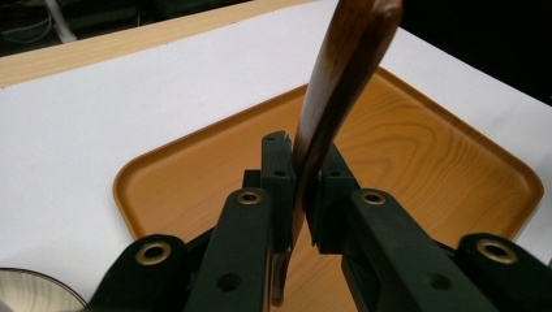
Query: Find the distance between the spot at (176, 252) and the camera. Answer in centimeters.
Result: 5.8 centimeters
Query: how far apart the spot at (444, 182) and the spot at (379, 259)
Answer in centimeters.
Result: 29.4 centimeters
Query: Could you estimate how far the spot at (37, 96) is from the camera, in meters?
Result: 0.311 meters
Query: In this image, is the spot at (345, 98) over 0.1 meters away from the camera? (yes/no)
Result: no
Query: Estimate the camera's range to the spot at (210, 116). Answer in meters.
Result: 0.326 meters
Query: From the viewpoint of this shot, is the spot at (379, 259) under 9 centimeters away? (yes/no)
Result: yes
